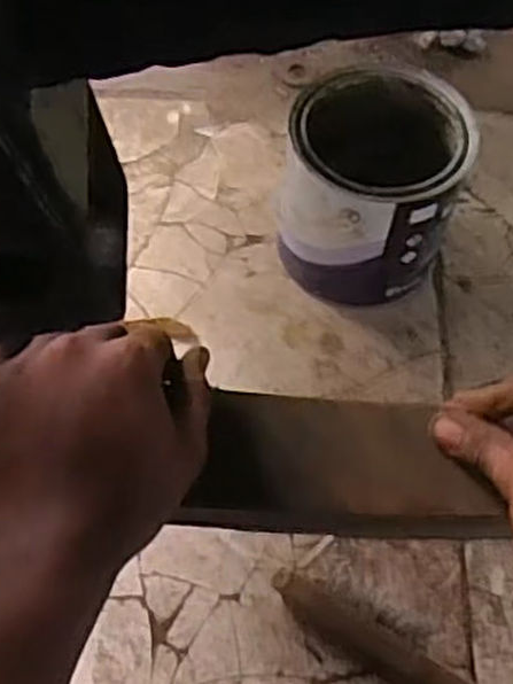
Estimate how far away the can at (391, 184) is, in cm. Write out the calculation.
Edge pixels: (374, 63), (374, 306)
True size ~ 21.3 cm
Size in pixels = 306 - 63 = 243 px
Focal length ~ 860 px
Depth = focal length * true size / size in pixels = 860 * 21.3 / 243 = 75.4 cm
